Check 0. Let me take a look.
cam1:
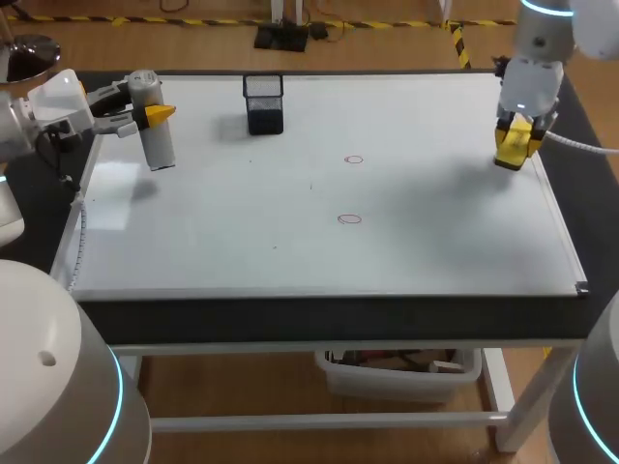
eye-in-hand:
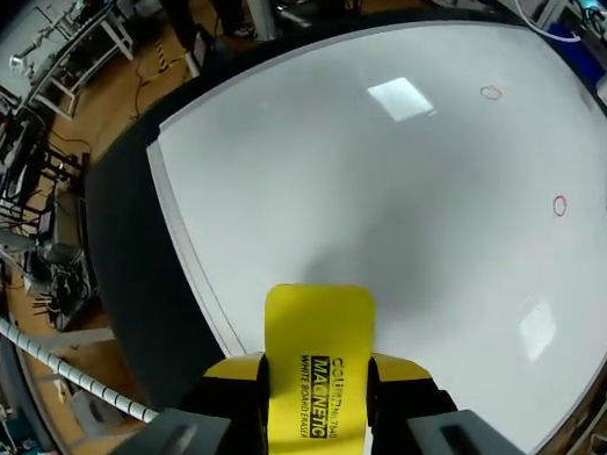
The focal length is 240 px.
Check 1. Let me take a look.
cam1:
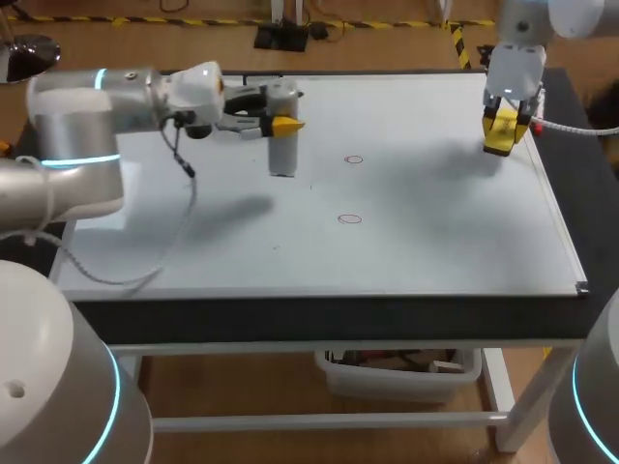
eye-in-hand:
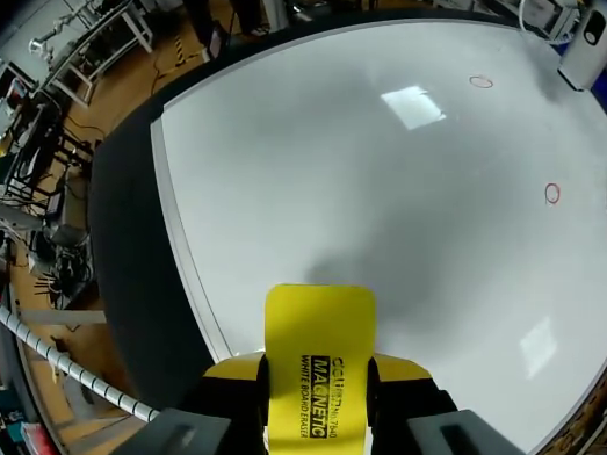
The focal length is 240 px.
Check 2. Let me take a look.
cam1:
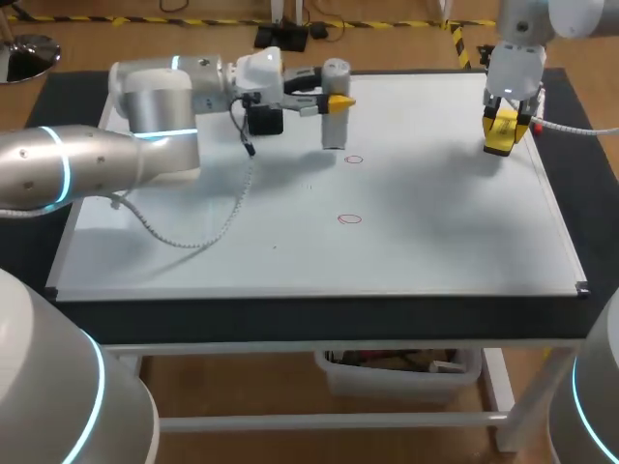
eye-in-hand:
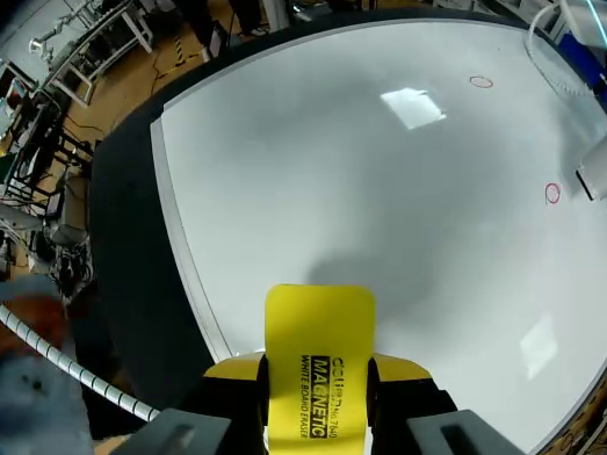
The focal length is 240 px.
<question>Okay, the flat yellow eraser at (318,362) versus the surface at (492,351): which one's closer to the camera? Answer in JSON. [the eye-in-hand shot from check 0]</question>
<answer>{"value": "flat yellow eraser at (318,362)"}</answer>
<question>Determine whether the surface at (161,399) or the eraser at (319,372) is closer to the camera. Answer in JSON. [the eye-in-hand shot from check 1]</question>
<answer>{"value": "eraser at (319,372)"}</answer>
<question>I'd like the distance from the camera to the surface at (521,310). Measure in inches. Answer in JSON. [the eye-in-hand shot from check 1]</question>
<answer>{"value_in": 5.4}</answer>
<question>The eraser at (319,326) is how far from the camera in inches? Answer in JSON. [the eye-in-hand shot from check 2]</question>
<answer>{"value_in": 3.6}</answer>
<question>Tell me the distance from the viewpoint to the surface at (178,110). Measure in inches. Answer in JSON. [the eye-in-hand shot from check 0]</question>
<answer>{"value_in": 9.4}</answer>
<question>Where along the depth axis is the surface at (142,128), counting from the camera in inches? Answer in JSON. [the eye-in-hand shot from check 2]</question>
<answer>{"value_in": 9.9}</answer>
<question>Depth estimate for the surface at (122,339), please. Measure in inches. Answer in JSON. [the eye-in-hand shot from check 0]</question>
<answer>{"value_in": 7.2}</answer>
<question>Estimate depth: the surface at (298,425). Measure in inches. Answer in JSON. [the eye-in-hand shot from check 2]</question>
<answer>{"value_in": 3.1}</answer>
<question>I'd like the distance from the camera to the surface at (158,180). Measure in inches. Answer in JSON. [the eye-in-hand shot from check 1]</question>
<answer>{"value_in": 8.6}</answer>
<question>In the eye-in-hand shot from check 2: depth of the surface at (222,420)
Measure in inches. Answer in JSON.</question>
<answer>{"value_in": 1.9}</answer>
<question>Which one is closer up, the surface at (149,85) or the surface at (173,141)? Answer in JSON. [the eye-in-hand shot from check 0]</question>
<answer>{"value": "surface at (173,141)"}</answer>
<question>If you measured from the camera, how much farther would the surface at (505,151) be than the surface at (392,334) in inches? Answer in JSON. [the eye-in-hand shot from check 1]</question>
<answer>{"value_in": 0.9}</answer>
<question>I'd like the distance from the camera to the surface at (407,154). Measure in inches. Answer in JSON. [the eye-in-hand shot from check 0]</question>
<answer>{"value_in": 7.5}</answer>
